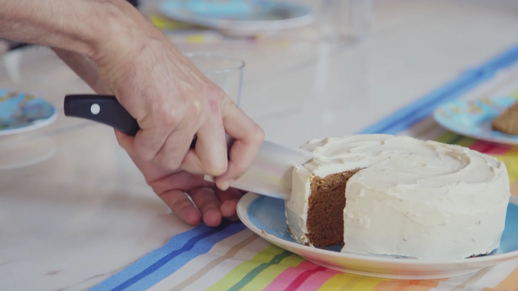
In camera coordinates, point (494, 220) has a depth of 813 mm.
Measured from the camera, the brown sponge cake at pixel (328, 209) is 866 mm away.
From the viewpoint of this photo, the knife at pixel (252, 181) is 863 mm away.
